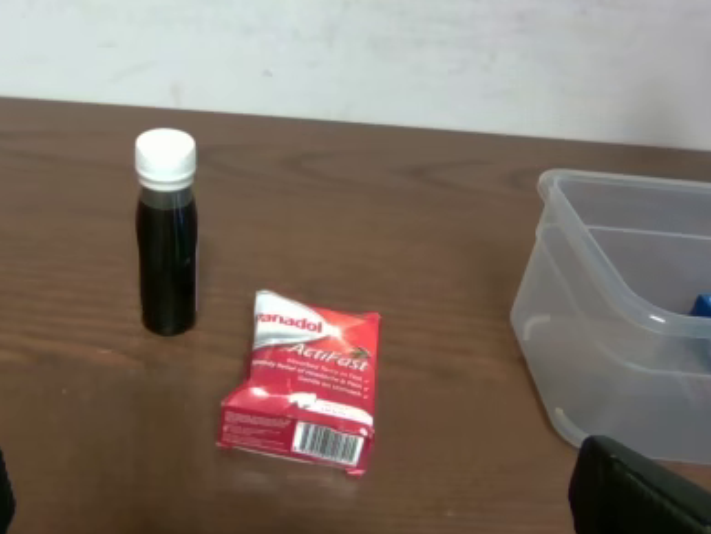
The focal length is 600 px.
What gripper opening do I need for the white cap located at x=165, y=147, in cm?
2.8 cm
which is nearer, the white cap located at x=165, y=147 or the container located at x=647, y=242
the white cap
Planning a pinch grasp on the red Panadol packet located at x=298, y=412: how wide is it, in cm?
5.9 cm
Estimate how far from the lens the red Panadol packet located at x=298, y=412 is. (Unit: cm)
26.6 cm
